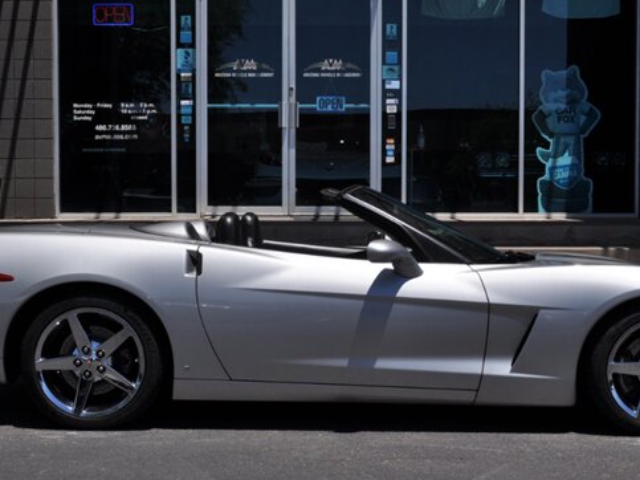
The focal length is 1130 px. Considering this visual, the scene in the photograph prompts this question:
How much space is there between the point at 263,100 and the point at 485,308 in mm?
6660

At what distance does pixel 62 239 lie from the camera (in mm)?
6089

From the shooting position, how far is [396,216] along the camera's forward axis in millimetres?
6246

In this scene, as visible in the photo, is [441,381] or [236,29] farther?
[236,29]

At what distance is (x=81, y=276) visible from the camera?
235 inches

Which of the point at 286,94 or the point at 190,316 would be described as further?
the point at 286,94

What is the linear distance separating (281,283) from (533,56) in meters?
7.18

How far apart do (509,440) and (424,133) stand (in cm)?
664

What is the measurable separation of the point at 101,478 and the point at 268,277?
1.39m

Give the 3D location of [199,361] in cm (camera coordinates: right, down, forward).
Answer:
(-63, 64, 592)

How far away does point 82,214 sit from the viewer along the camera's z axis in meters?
12.1

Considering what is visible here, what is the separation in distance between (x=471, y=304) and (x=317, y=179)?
6.30 meters

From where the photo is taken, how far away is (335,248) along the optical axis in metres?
6.44

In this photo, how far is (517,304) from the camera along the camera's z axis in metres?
5.86

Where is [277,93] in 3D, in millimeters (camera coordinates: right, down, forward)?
(-452, -1562, 12081)

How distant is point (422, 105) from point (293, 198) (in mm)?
1717

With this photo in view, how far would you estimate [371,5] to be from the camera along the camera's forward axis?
39.9ft

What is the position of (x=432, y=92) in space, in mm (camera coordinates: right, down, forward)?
(1218, -1595, 12194)

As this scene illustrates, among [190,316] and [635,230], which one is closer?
[190,316]

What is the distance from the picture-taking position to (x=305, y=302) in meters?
5.87

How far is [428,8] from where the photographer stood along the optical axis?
1228cm
